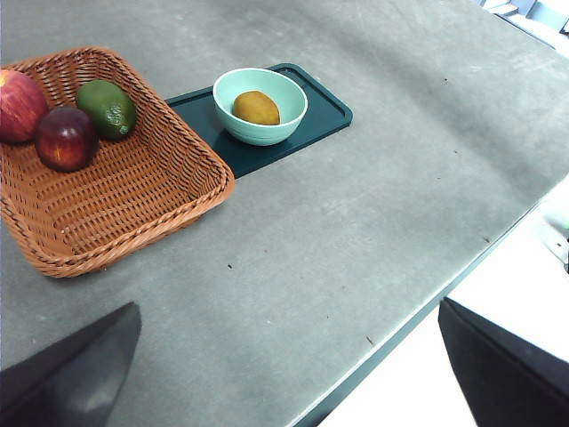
the bowl at pixel x=260, y=133 - width: 0.119 m
the bowl at pixel x=260, y=133 or the dark plate at pixel x=320, y=111 in front: the bowl
depth to the basket at pixel x=107, y=190: 0.441 m
the bench at pixel x=356, y=222 depth value: 0.488 m
